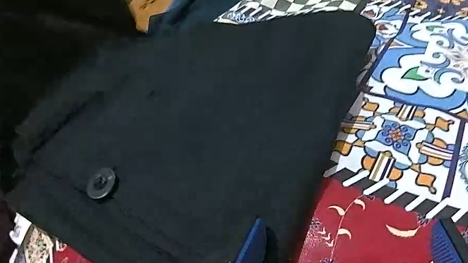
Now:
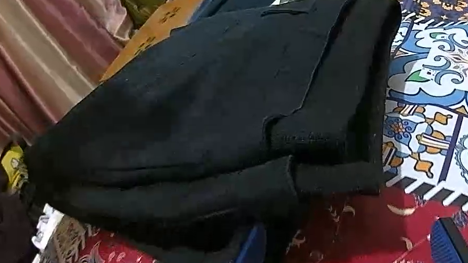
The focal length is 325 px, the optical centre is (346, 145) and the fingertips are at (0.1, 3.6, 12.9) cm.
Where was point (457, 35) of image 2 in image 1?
[456, 31]
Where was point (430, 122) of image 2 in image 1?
[430, 128]
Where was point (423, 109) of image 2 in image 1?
[422, 112]
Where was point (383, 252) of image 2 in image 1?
out of view
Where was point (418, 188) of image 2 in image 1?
[421, 205]
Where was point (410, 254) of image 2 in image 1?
out of view
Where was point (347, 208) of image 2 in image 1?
[342, 230]
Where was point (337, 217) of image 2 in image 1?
[332, 241]
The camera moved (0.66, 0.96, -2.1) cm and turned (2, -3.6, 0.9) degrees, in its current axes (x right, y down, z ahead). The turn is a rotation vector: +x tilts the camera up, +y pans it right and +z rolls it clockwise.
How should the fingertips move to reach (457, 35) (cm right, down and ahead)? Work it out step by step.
Match in image 1: (456, 31)
Lens distortion: noticeable, but triangulation still works here
With the camera's turn undone = (456, 31) rotated by (-2, 3.6, -0.9) degrees = (476, 39)
Parallax in x = 476 - 457 = 19 px
Pixels from centre = 476 - 346 = 130 px
Depth = (focal length * move right - pixels from centre * move ahead) / parallax = (325 * 0.66 - 130 * (-2.1)) / 19 = (214.5 - (-273)) / 19 = 487.5 / 19 = 25.7 cm
Right of the camera ~ 9.6 cm
Down from the camera ~ -9.4 cm
Offset = (right, down, depth) - fingertips = (9.6, -9.4, 25.7) - (0.1, 3.6, 12.9) = (9.5, -13.0, 12.8) cm
Between the fingers? no
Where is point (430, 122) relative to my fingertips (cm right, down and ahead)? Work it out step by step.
Match in image 1: (430, 128)
Lens distortion: small
With the camera's turn undone = (430, 128) rotated by (-2, 3.6, -0.9) degrees = (452, 138)
Parallax in x = 452 - 430 = 22 px
Pixels from centre = 452 - 346 = 106 px
Depth = (focal length * move right - pixels from centre * move ahead) / parallax = (325 * 0.66 - 106 * (-2.1)) / 22 = (214.5 - (-222.6)) / 22 = 437.1 / 22 = 19.9 cm
Right of the camera ~ 5.3 cm
Down from the camera ~ -1.4 cm
Offset = (right, down, depth) - fingertips = (5.3, -1.4, 19.9) - (0.1, 3.6, 12.9) = (5.2, -5.0, 7.0) cm
Between the fingers? no
